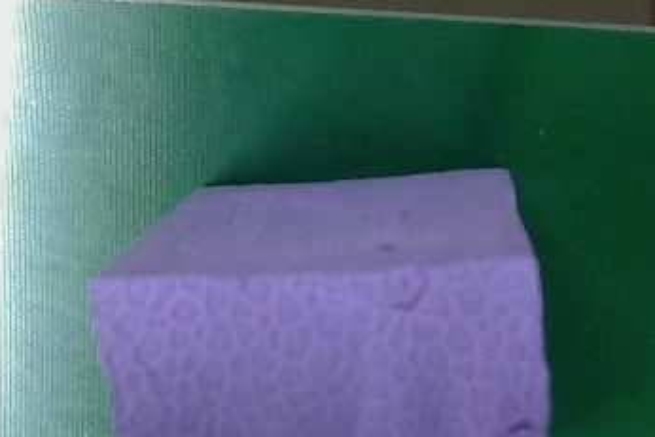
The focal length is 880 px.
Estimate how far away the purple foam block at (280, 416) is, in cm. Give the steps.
Real size ≈ 6.0 cm
Edge pixels: (116, 428), (548, 399)
Size in the image = √((548 - 116)² + (428 - 399)²) = 433 px
Distance = focal length × real size / size in the image = 880 × 6.0 / 433 = 12.2 cm
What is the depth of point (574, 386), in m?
0.169
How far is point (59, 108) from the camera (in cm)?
16.7
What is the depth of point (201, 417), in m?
0.122
